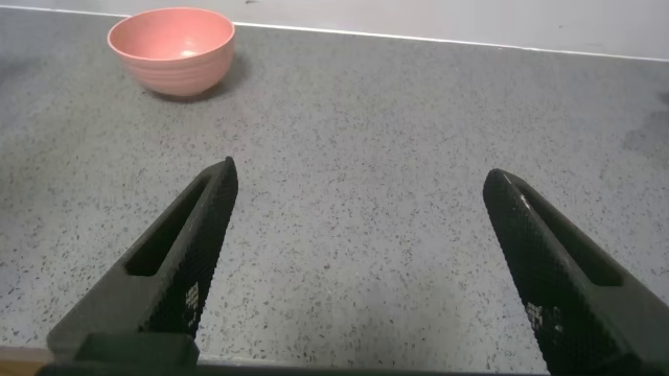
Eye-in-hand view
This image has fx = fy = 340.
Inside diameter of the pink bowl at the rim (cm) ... 13.3
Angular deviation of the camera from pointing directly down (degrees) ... 44
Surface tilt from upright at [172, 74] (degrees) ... 14
